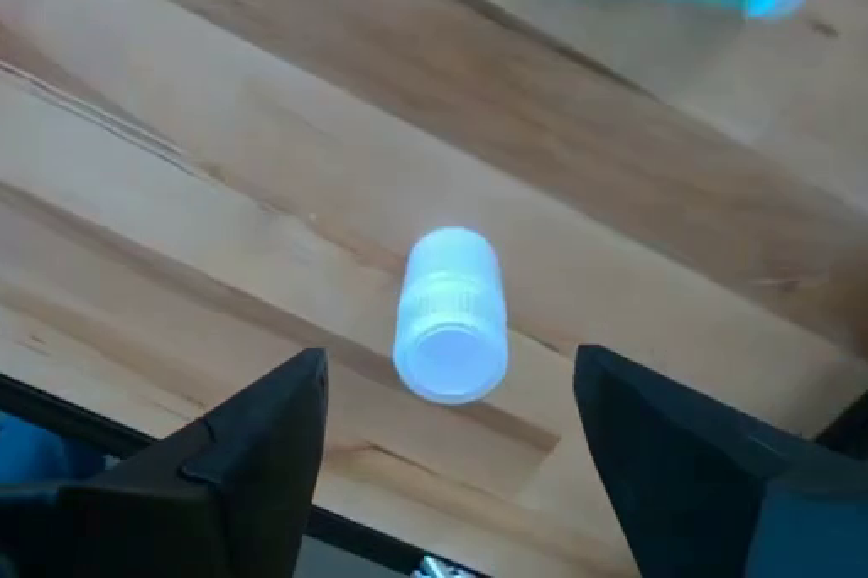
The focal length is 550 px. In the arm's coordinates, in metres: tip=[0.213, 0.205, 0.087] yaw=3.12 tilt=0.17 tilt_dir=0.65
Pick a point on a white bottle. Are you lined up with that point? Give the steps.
White bottle: pixel (451, 347)
Where the gripper would land: (474, 204)
Gap right in the picture ~ -0.003 m
Gap up in the picture ~ -0.014 m
Picture right, in the arm's axes = (cos(yaw), sin(yaw)) = (cos(3.12), sin(3.12)) = (-1.000, 0.022)
Picture up, in the arm's axes = (-sin(yaw), cos(yaw)) = (-0.022, -1.000)
Move = gap right * picture right + gap up * picture up = -0.003 * (-1.000, 0.022) + (-0.014) * (-0.022, -1.000) = (0.003, 0.014) m
New position = tip + move = (0.213, 0.205) + (0.003, 0.014) = (0.216, 0.219) m
Distance to move = sqrt(0.003**2 + 0.014**2) = 0.014 m
Lined up (within 0.02 m)? 0.014 < 0.02, so yes
